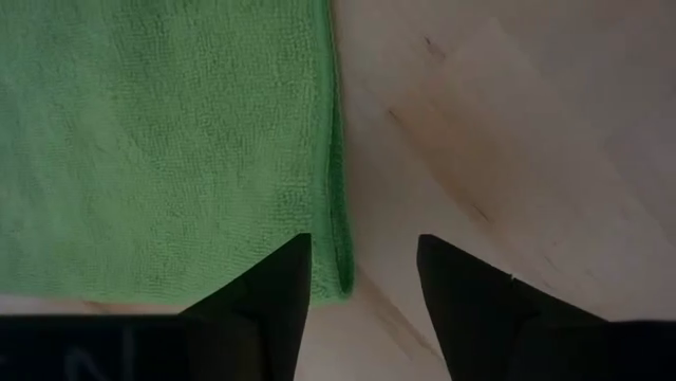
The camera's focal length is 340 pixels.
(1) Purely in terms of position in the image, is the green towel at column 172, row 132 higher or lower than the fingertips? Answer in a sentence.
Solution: The green towel at column 172, row 132 is higher in the image.
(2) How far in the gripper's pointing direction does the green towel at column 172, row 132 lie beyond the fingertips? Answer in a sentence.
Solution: Depth-wise, along the approach, the green towel lies in front of the fingers by 0.041 m.
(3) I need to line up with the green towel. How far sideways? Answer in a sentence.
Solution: The left-right offset of the green towel with respect to the end effector is 0.078 m left.
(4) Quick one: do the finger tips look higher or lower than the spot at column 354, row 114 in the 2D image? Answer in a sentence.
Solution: The finger tips are lower in the 2D image.
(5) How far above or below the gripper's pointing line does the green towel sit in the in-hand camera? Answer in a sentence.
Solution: The gripper's vertical error to the green towel, expressed in its own frame, is 0.032 m up.
